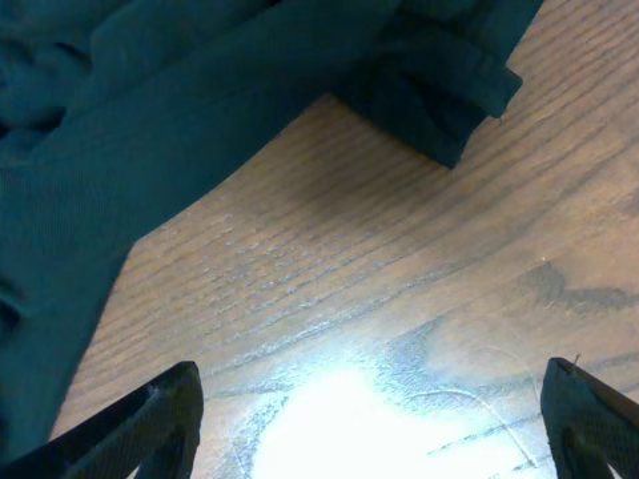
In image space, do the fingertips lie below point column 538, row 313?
yes
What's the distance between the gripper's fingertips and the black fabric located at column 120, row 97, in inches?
7 inches
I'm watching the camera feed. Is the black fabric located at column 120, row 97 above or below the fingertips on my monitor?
above
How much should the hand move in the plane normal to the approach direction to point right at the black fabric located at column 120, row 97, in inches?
left by 5 inches; up by 2 inches
